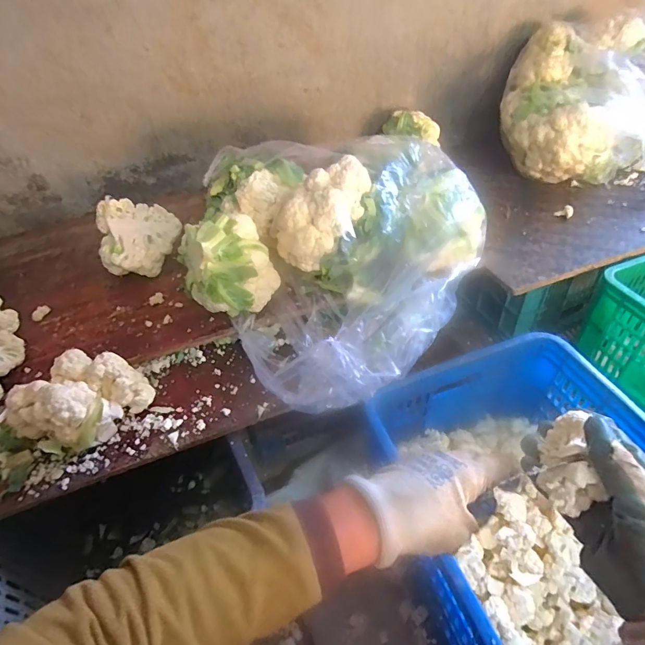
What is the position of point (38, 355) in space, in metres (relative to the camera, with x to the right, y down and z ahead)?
(-0.470, 0.055, 0.667)

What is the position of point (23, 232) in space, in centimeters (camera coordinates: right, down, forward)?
(-74.5, -22.5, 100.3)

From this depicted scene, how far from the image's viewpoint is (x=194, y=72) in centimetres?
93.7

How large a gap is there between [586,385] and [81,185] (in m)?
1.166

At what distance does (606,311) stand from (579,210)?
0.262 metres

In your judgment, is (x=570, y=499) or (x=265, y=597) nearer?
(x=265, y=597)

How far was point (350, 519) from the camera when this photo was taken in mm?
298

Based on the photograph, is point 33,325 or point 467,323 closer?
point 33,325

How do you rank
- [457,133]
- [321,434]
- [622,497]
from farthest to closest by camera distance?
[457,133] → [321,434] → [622,497]

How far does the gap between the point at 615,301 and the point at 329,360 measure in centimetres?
56.6

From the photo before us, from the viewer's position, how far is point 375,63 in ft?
3.512

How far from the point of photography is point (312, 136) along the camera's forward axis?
1.167 metres

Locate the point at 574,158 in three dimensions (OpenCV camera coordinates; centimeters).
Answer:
(58.0, -37.7, 92.4)

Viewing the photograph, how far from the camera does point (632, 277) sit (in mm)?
783

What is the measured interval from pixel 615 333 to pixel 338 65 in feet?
2.922

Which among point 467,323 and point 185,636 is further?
point 467,323

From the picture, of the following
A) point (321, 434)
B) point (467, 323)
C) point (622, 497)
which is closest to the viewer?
point (622, 497)

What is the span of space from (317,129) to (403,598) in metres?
1.127

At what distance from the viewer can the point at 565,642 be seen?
0.532m

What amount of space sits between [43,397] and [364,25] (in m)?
1.066

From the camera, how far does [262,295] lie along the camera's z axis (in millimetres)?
643

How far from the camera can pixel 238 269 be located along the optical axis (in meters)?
0.608

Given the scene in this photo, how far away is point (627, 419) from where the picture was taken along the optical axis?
1.866 ft
